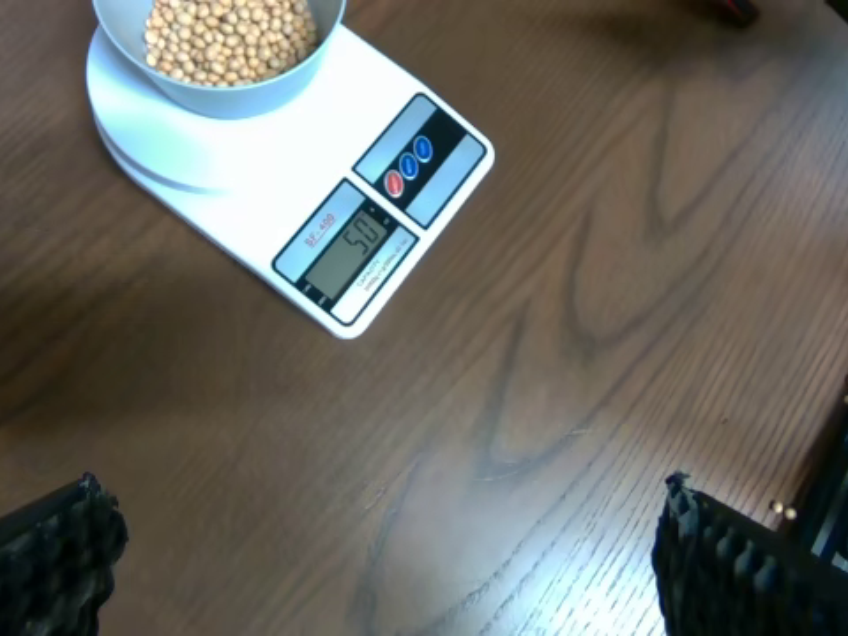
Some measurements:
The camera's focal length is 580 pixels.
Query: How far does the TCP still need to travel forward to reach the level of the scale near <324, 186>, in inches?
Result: 10.0 in from the fingertips.
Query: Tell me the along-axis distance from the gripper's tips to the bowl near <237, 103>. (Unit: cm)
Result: About 22.9 cm, forward only.
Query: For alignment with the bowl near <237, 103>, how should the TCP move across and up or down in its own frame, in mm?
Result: Go 76 mm left and 43 mm up.
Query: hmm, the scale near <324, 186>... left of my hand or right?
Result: For the scale near <324, 186>, it's left.
